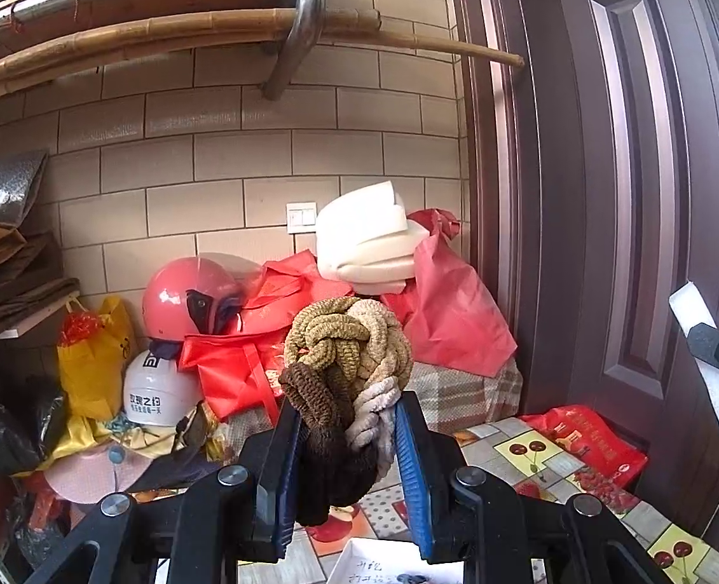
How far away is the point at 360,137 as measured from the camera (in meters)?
0.98

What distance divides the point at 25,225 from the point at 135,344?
1.632 feet

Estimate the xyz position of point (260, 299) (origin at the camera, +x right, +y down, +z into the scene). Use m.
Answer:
(-0.218, 0.016, 0.847)

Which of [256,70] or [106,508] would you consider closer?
[106,508]

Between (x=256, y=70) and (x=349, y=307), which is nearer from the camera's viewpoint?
(x=349, y=307)

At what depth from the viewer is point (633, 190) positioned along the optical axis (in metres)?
0.73

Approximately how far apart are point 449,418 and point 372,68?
924 mm

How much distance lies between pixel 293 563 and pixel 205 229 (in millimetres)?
782

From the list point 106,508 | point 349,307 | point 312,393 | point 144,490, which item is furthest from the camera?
point 144,490

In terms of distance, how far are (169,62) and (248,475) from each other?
1101 mm

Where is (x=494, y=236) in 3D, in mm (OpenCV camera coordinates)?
(376, -156, 1041)

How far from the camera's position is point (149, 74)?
2.681 feet

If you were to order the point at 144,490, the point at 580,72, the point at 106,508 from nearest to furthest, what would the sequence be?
the point at 106,508 → the point at 144,490 → the point at 580,72

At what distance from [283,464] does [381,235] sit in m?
0.80

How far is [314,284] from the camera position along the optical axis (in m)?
0.87

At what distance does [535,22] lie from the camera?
2.639ft

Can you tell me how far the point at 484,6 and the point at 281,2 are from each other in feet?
2.28

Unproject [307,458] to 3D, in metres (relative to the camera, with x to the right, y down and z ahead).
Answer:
(-0.014, 0.045, 0.099)

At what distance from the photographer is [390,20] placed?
0.91 meters

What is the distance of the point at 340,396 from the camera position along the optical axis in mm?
113

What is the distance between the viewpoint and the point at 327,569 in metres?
0.47

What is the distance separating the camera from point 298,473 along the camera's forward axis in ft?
0.30

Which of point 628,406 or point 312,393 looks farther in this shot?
point 628,406
